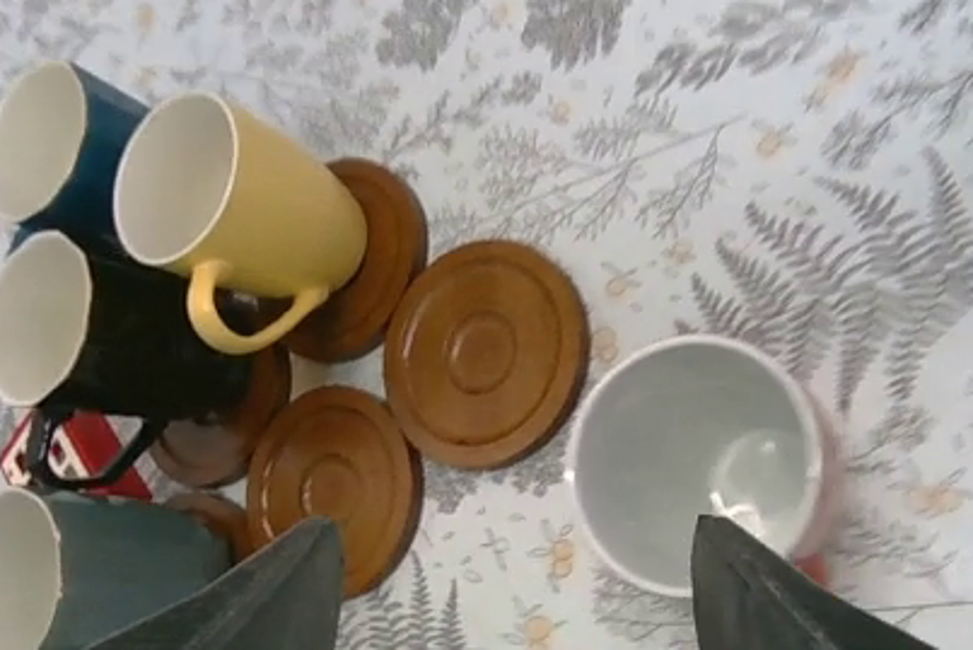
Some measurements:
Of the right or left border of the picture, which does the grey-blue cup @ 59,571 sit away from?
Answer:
right
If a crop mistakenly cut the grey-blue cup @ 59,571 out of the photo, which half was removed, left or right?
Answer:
left
